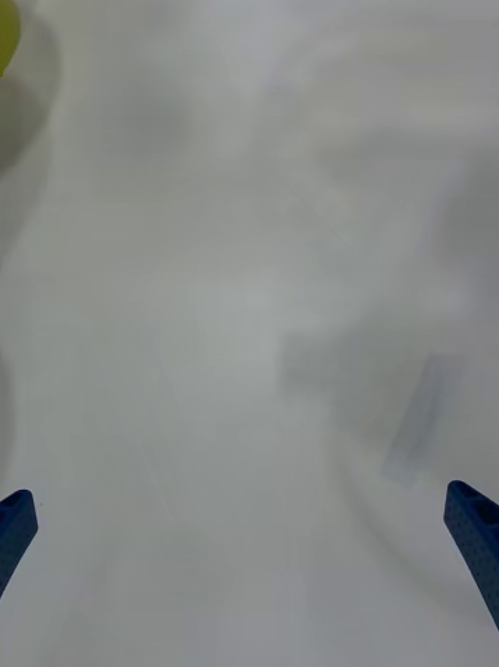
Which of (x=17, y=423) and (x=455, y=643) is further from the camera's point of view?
(x=17, y=423)

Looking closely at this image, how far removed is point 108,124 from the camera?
451 millimetres

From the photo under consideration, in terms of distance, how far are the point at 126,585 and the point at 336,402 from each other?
0.559 ft

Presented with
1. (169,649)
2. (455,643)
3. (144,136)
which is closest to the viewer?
(455,643)

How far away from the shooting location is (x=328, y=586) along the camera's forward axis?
306mm

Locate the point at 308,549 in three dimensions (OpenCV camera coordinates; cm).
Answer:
(3.4, 12.5, 31.5)

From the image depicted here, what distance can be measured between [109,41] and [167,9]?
0.058 meters

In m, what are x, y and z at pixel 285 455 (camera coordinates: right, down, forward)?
(0.022, 0.075, 0.335)

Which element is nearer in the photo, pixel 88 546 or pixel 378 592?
pixel 378 592

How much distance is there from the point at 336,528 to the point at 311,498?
0.071ft

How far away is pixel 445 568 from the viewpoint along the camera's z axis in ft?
0.978

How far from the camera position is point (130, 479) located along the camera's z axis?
13.77 inches

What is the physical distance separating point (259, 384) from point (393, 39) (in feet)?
0.933

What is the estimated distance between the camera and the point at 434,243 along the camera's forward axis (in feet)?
1.185

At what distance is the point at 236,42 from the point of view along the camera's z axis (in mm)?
452

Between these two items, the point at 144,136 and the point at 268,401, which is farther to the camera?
the point at 144,136

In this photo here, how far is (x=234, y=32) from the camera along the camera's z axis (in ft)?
1.495

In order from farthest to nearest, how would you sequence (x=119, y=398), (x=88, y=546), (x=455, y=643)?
(x=119, y=398)
(x=88, y=546)
(x=455, y=643)

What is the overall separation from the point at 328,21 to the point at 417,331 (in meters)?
0.267

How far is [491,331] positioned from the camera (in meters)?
0.335

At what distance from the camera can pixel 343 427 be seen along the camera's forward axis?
33.4cm

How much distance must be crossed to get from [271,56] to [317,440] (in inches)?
12.00

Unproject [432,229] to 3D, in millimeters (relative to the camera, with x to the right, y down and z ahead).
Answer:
(121, -69, 365)
